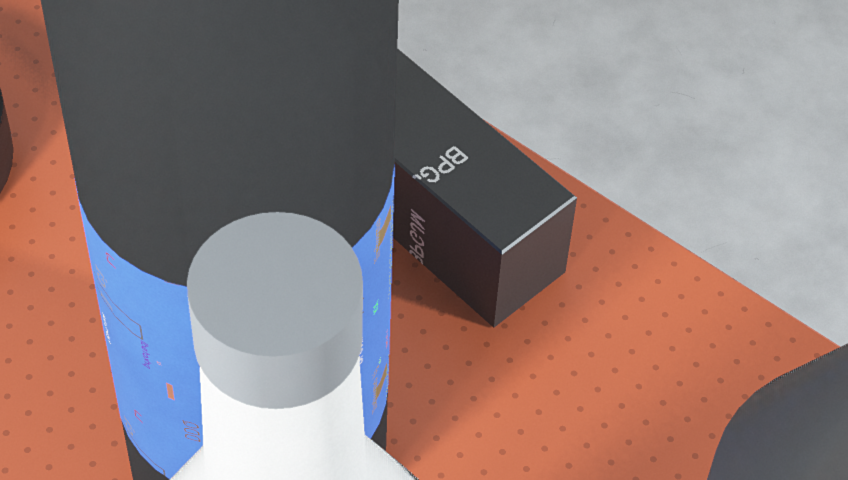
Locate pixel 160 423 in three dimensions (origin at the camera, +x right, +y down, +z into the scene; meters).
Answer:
(-0.079, 0.055, 0.569)

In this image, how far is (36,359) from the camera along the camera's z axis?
66.8 cm

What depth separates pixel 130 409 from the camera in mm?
582

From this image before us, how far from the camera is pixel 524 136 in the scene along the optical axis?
1616mm

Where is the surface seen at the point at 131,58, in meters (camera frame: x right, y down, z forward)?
(-0.067, -0.042, 0.436)

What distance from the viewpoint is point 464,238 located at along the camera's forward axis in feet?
2.160

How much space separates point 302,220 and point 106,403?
343 millimetres

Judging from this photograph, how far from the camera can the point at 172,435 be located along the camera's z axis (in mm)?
571

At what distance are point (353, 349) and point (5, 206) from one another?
404mm

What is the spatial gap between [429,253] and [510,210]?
4.5cm

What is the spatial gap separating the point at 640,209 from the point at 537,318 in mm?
901

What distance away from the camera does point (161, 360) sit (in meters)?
0.537

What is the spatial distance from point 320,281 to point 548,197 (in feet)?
1.113

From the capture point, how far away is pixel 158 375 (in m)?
0.544

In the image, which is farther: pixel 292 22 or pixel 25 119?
pixel 25 119

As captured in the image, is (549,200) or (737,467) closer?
(737,467)

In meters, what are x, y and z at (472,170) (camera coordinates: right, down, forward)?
(0.017, -0.024, 0.664)

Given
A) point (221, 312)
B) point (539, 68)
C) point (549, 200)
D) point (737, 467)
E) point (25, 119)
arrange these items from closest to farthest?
point (221, 312) < point (737, 467) < point (549, 200) < point (25, 119) < point (539, 68)

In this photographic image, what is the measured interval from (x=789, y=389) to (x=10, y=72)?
41.7cm

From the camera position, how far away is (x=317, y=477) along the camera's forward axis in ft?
1.156

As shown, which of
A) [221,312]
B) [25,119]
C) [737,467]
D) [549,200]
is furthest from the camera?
[25,119]

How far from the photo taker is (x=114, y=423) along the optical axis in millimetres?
654
